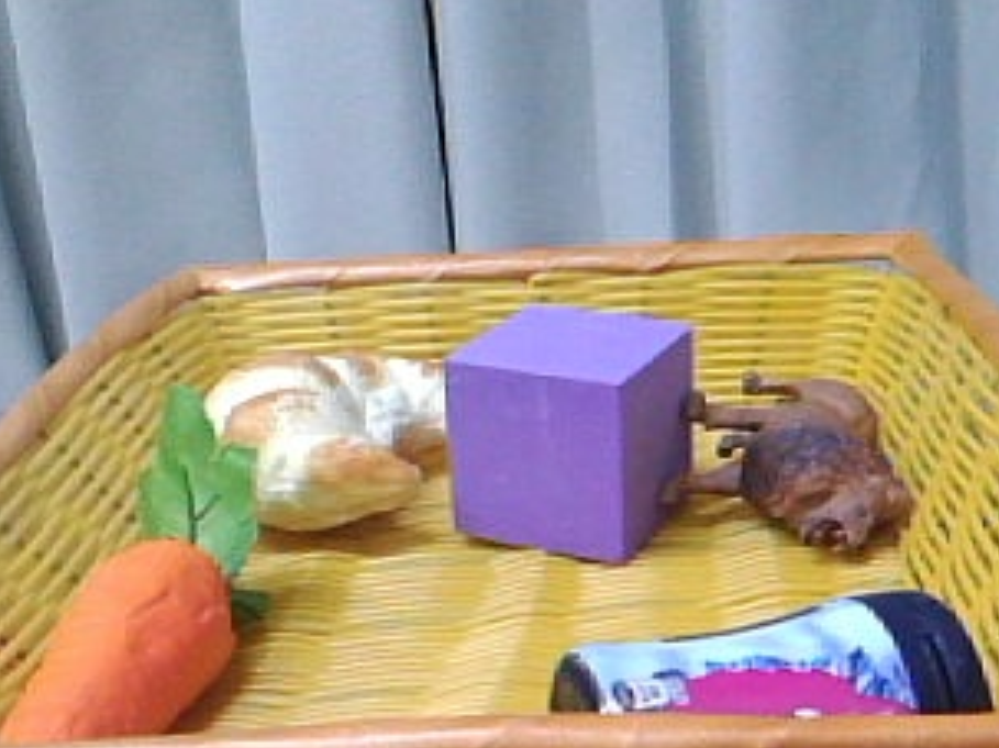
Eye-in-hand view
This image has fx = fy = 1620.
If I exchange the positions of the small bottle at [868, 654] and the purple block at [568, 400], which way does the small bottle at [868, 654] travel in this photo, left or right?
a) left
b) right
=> a) left
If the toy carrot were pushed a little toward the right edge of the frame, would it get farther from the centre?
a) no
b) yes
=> a) no
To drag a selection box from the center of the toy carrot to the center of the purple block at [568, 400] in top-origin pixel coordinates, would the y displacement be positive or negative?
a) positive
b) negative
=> b) negative
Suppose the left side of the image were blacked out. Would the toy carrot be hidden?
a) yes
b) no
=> a) yes
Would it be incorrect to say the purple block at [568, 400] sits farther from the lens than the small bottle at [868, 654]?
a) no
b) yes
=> a) no
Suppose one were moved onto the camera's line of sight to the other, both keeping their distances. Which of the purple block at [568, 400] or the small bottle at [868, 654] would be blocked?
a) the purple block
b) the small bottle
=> a) the purple block
